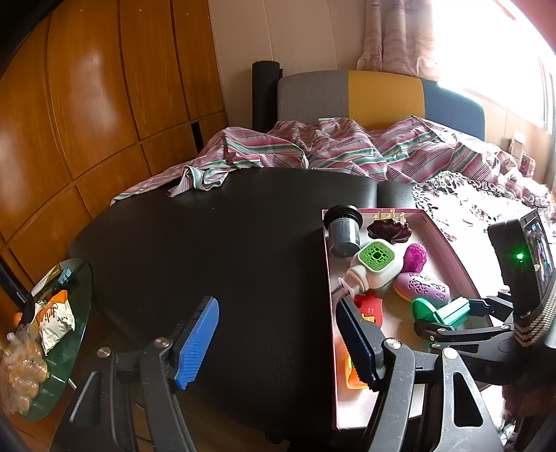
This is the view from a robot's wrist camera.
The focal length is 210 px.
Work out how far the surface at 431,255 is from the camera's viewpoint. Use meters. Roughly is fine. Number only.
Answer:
0.26
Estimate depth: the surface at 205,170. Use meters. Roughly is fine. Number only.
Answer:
0.59
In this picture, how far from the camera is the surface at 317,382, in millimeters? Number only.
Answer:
167
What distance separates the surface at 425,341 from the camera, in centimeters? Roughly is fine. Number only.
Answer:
17
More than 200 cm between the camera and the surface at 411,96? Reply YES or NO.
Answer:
NO
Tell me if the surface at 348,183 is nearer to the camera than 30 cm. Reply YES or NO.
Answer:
NO
